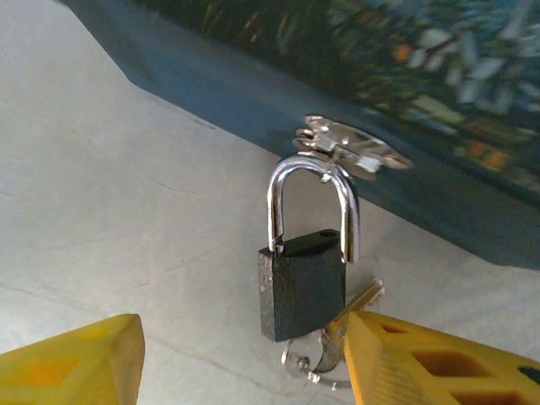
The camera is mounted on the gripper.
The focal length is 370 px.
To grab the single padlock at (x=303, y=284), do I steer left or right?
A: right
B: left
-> A
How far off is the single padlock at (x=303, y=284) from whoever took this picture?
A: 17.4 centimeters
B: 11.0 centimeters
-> B
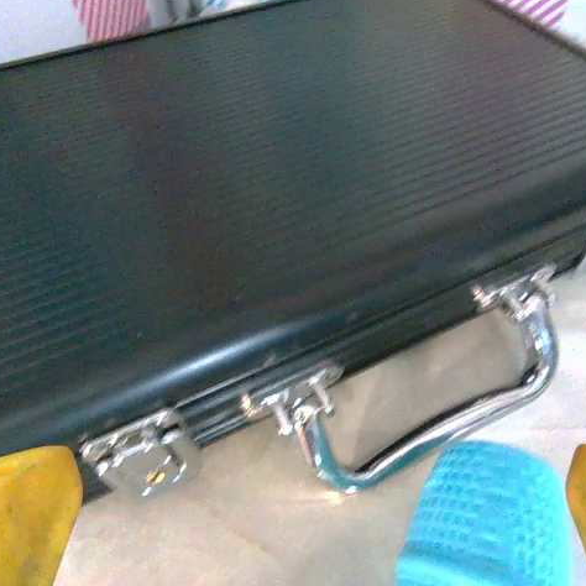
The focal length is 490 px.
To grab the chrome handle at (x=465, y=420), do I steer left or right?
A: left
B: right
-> B
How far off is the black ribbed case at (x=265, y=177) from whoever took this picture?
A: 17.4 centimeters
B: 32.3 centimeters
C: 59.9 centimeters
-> A
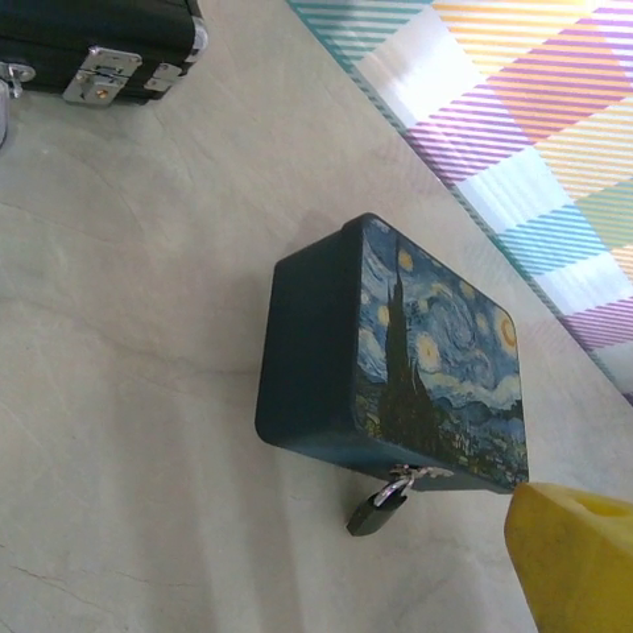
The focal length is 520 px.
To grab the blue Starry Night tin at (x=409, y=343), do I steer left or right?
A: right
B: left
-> A
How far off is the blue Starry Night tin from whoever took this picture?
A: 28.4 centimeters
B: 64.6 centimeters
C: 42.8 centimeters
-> A
